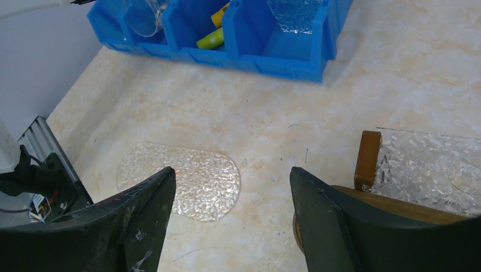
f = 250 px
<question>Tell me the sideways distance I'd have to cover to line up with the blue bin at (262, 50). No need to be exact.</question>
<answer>right 5 cm</answer>
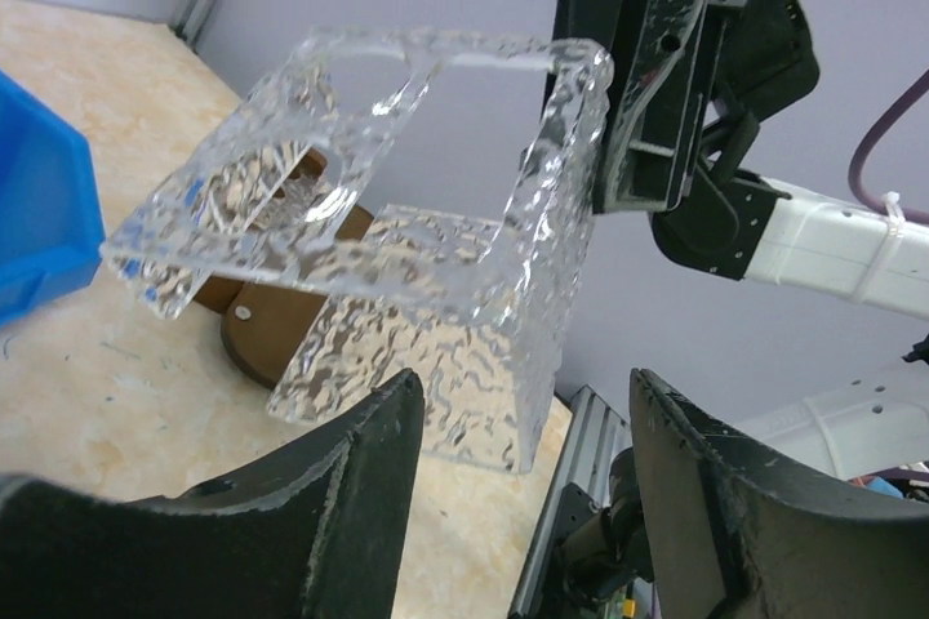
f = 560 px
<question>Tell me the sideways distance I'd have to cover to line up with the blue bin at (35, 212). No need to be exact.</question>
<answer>left 28 cm</answer>
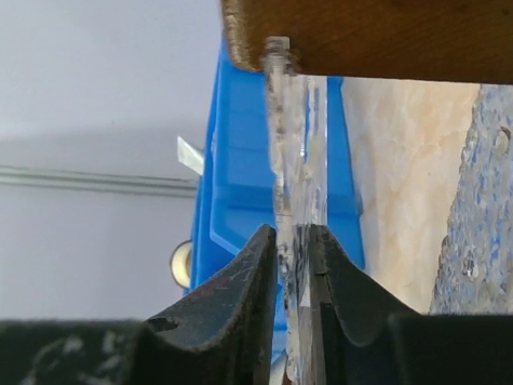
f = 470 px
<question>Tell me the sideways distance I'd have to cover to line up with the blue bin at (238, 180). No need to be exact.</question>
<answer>left 5 cm</answer>
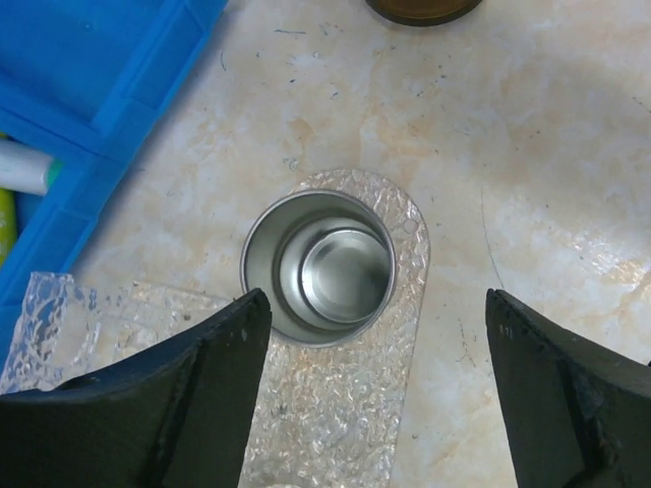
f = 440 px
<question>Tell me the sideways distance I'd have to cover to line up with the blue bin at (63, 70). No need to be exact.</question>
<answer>left 25 cm</answer>
